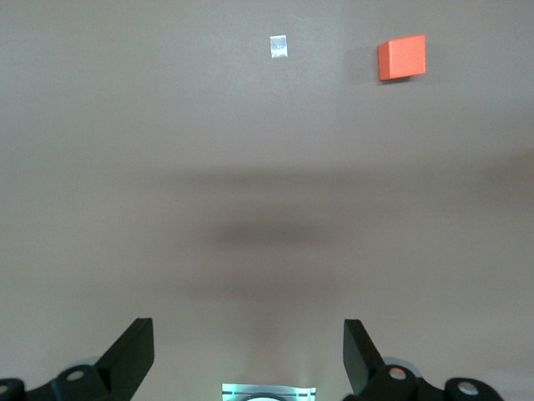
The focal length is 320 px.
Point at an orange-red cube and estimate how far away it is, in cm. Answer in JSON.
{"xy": [403, 54], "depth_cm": 44.2}
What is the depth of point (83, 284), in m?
0.606
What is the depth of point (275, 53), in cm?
48.4
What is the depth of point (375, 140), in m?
0.520
